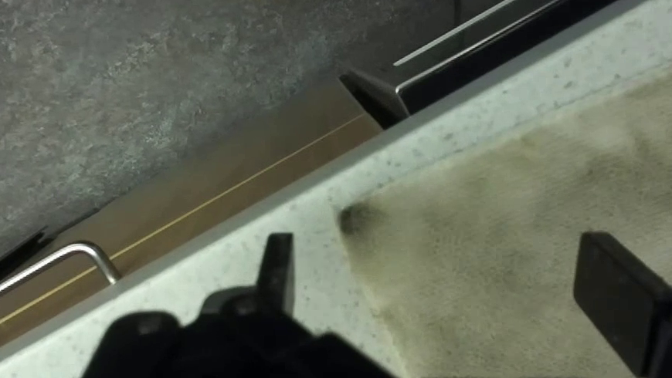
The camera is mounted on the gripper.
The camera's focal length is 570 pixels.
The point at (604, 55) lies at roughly 0.193 metres from the camera.
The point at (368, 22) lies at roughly 1.063 metres from the camera.
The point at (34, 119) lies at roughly 1.107 metres from the camera.
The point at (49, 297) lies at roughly 0.384 metres from the camera.
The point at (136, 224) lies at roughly 0.529 metres from the camera.
